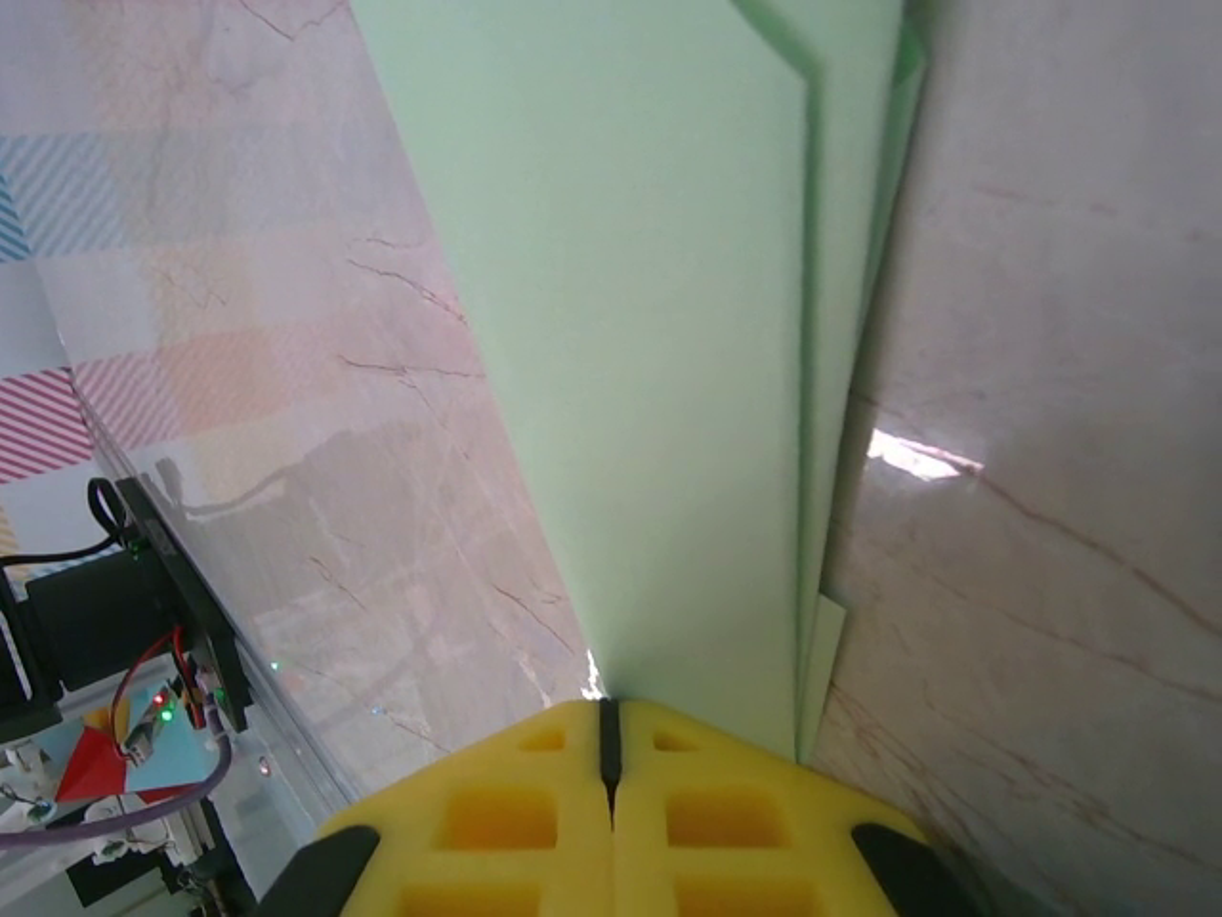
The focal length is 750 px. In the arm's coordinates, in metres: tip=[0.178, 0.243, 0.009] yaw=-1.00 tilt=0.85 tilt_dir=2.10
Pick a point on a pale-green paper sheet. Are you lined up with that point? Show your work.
Pale-green paper sheet: pixel (634, 205)
Where the gripper would land if lowered straight down: (633, 731)
Gap right in the picture: about 0.002 m
Gap up in the picture: about 0.064 m
Picture right, in the arm's axes = (cos(yaw), sin(yaw)) = (cos(-1.00), sin(-1.00)) = (0.540, -0.841)
Picture up, in the arm's axes = (-sin(yaw), cos(yaw)) = (0.841, 0.540)
Move = gap right * picture right + gap up * picture up = 0.002 * (0.540, -0.841) + 0.064 * (0.841, 0.540) = (0.055, 0.033) m
Target = tip + move = (0.178, 0.243) + (0.055, 0.033) = (0.233, 0.276) m
Length of the move = sqrt(0.055^2 + 0.033^2) = 0.064 m
Lined up (within 0.02 m)? 0.064 >= 0.02, so no
